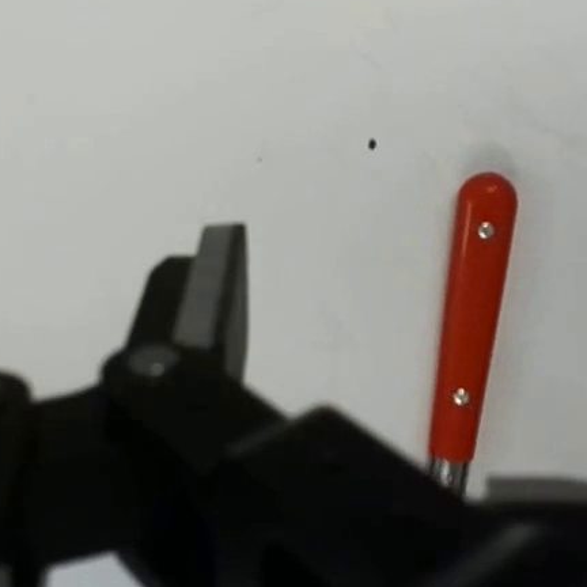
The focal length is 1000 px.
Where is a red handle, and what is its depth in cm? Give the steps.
Location: (481, 238)
Edge pixels: (445, 459), (492, 173)
Apparent size = sqrt((492 - 445)^2 + (459 - 173)^2) = 290 px
Actual size: about 9.0 cm
Depth = focal length * actual size / apparent size = 1000 * 9.0 / 290 = 31.0 cm
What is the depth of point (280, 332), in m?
0.315
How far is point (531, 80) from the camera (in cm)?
30.6
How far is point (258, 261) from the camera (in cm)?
31.5
